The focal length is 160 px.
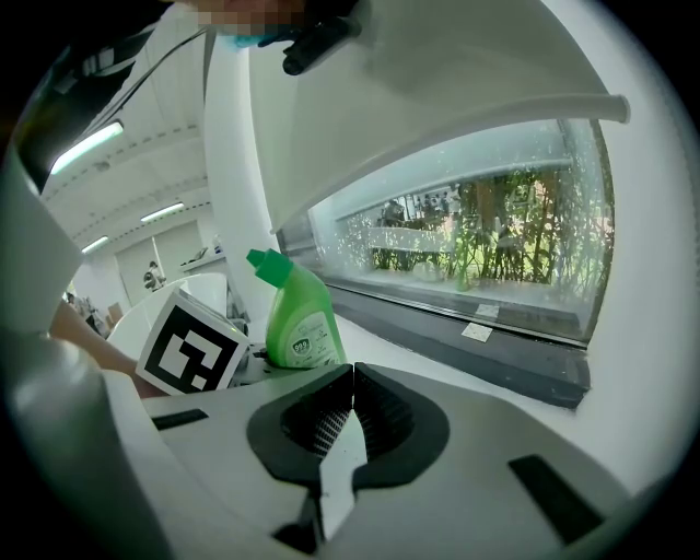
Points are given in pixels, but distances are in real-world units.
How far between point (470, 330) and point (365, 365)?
219 millimetres

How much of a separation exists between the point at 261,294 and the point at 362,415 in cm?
65.8

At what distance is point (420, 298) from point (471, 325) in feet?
0.404

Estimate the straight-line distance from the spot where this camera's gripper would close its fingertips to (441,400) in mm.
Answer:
68

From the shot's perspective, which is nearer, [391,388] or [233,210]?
[391,388]

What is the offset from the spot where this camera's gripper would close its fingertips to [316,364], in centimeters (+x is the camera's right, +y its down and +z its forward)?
(-2.8, 3.4, 5.2)

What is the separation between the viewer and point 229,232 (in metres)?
0.536

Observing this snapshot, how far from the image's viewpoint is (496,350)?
0.581ft

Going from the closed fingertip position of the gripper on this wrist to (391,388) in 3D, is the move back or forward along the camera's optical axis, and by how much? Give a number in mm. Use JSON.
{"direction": "back", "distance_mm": 37}

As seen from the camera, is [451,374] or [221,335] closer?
[221,335]

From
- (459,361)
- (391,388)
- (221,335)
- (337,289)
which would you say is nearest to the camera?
(391,388)

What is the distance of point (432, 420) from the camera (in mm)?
46

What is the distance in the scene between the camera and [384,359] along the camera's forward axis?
0.934 feet

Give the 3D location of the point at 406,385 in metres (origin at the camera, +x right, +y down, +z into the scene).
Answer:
(0.028, 0.052, 0.072)

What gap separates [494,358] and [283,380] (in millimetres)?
253

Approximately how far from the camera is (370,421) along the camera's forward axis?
0.081 m

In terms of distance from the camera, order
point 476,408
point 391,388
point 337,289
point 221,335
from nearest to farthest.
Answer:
point 476,408 → point 391,388 → point 221,335 → point 337,289

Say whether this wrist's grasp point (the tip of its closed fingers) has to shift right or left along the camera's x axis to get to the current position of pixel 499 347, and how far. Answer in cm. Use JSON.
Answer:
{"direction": "right", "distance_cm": 21.8}

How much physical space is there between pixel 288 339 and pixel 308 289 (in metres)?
0.052

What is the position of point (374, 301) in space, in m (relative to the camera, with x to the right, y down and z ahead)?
(0.057, 0.050, 0.389)

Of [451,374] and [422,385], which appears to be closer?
[422,385]

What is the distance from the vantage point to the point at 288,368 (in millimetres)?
149

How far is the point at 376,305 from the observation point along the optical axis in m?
0.370

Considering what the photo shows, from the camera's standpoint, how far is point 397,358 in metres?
0.278

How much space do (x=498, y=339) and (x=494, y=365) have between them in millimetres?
43

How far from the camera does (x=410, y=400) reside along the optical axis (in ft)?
0.194

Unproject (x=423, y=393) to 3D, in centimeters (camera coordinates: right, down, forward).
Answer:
(3.4, 5.2, 6.4)
